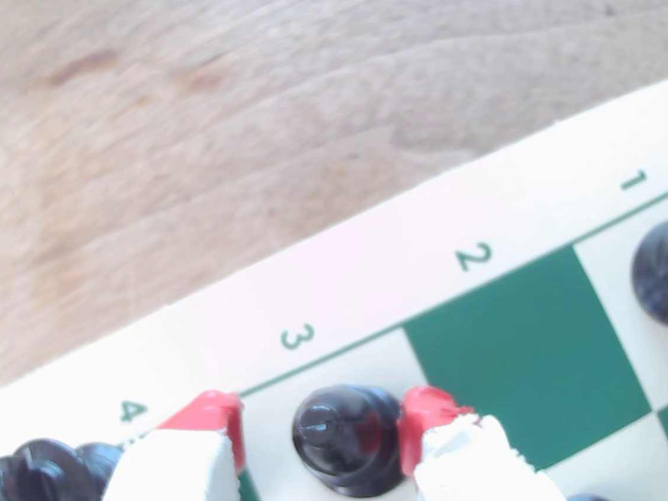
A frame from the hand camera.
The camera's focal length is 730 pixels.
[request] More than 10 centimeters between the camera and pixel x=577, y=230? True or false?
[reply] True
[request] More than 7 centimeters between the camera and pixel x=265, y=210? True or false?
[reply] True
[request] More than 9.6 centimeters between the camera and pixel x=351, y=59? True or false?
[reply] True
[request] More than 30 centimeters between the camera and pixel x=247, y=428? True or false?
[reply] False
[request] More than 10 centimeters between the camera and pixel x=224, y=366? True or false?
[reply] True
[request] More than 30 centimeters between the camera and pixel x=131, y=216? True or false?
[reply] False
